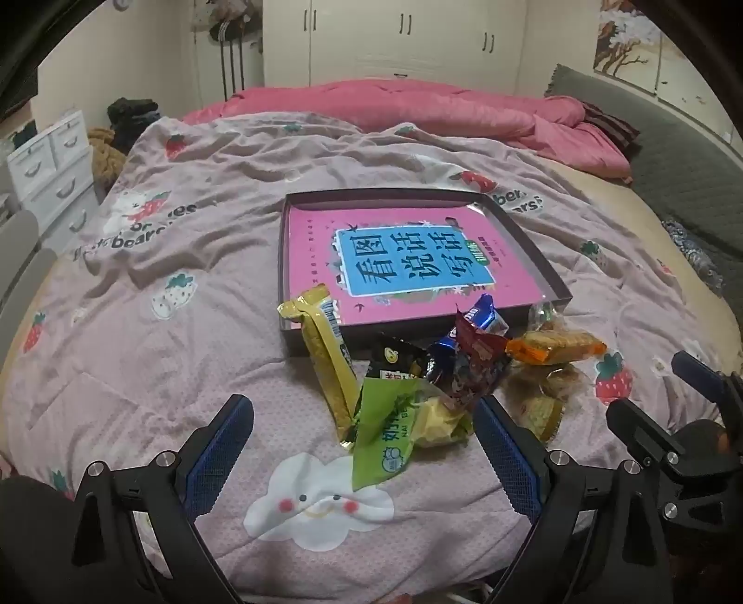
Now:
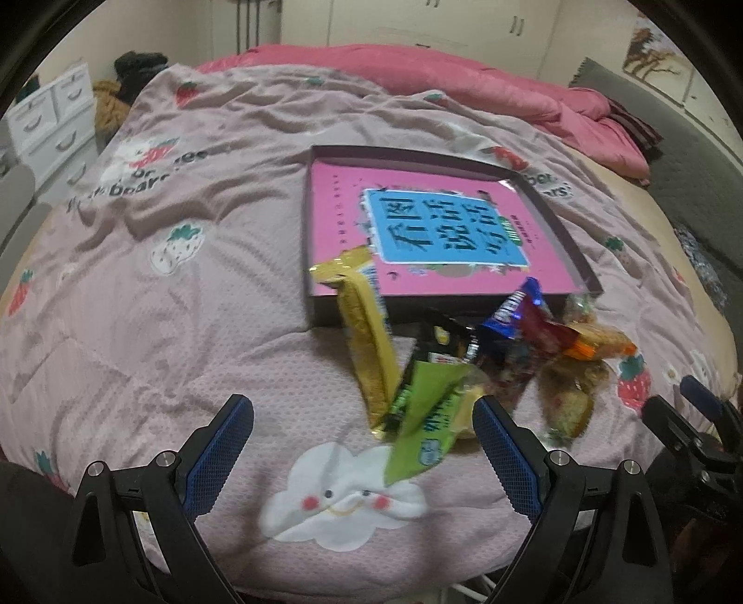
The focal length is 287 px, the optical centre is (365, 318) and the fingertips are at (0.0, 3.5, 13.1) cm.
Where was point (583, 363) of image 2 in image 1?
[545, 368]
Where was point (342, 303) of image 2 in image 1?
[305, 334]
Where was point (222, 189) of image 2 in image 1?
[210, 241]
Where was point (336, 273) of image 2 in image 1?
[298, 310]
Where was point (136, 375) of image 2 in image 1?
[143, 403]
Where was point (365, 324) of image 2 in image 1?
[323, 350]
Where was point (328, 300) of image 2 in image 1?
[296, 333]
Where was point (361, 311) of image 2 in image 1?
[319, 339]
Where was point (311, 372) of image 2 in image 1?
[287, 395]
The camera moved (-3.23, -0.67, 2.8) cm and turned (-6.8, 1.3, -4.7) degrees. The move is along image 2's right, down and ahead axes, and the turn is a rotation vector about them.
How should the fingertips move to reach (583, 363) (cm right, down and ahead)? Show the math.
Match in image 1: (545, 368)
Lens distortion: too large to triangulate
Depth ≈ 17.2 cm
Right of the camera ≈ 16.7 cm
Down from the camera ≈ 3.5 cm
Offset = (right, down, depth) − fingertips = (16.7, 3.5, 17.2) − (0.0, 3.5, 13.1) = (16.7, 0.0, 4.1) cm
Would the fingertips close on that exact spot? no
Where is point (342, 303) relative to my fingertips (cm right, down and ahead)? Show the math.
Match in image 1: (305, 334)
Lens distortion: small
Without the rotation = (305, 334) rotated by (6.8, -1.3, 4.7) degrees = (298, 295)
Parallax in x = 298 − 342 = -44 px
Pixels from centre = 298 − 365 = -67 px
Depth = (focal length × move right − pixels from centre × move ahead) / parallax = (287 × (-3.23) − (-67) × 2.8) / (-44) = (-927.01 − (-187.6)) / (-44) = -739.41 / (-44) = 16.8 cm
Right of the camera = (x − centre x) × depth / focal length = (342 − 365) × 16.8 / 287 = -1.3 cm
Down from the camera = (y − centre y) × depth / focal length = (303 − 318) × 16.8 / 287 = -0.9 cm
Offset = (right, down, depth) − fingertips = (-1.3, -0.9, 16.8) − (0.0, 3.5, 13.1) = (-1.3, -4.4, 3.7) cm
Would the fingertips close on that exact spot? no
